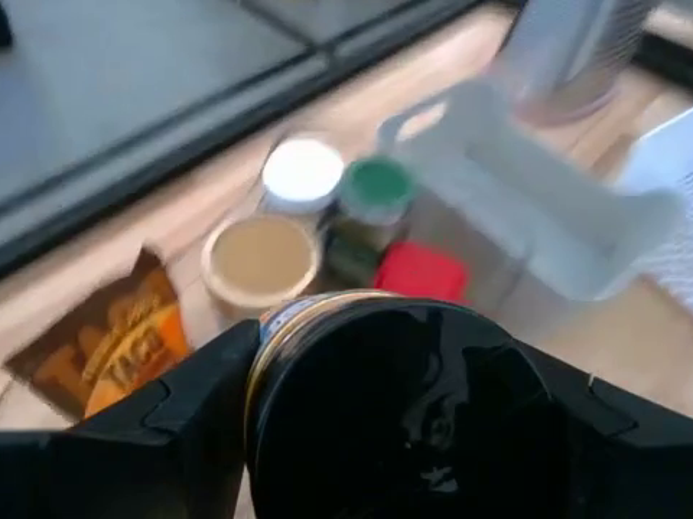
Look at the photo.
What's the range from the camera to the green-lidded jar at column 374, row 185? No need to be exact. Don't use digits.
eleven inches
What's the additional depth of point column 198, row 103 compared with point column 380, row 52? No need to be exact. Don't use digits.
fifty inches
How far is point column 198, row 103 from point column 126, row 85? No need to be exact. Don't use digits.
twelve inches
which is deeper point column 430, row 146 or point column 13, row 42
point column 13, row 42
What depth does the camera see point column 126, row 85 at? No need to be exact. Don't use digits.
seventy-one inches
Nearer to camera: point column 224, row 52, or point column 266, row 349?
point column 266, row 349
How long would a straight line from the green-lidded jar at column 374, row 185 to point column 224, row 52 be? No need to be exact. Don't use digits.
seventy-nine inches
